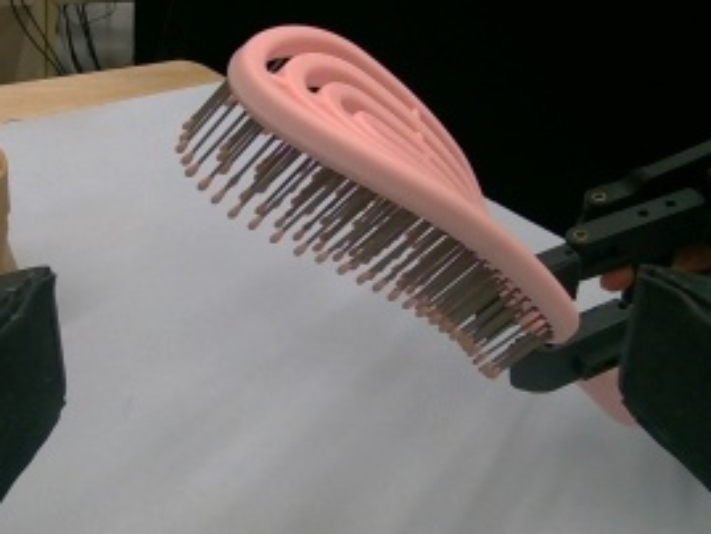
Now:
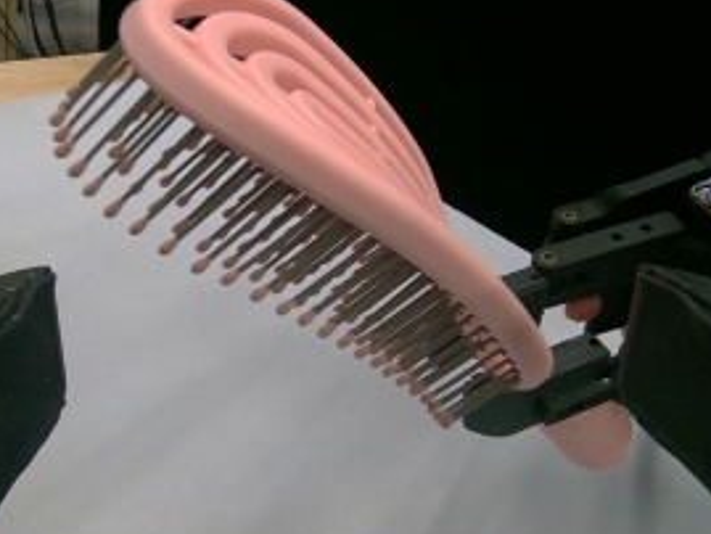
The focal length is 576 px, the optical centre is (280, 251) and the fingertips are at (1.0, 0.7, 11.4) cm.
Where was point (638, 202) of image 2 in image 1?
[663, 180]
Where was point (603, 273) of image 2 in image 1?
[633, 246]
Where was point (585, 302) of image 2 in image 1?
[618, 273]
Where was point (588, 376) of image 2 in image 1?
[614, 338]
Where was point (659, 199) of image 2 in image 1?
[682, 177]
